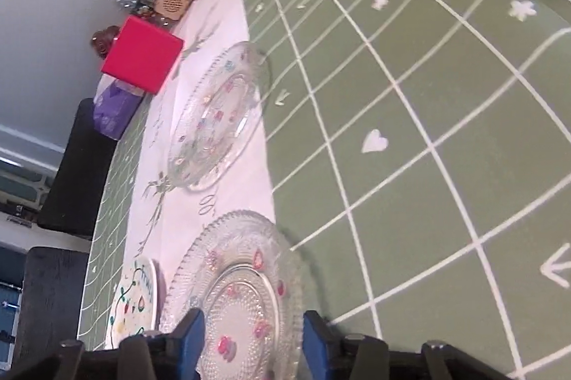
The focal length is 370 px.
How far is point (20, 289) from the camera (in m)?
2.16
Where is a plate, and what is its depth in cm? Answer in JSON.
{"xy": [222, 113], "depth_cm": 33.3}
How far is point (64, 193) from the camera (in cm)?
77.7
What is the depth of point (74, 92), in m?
1.04
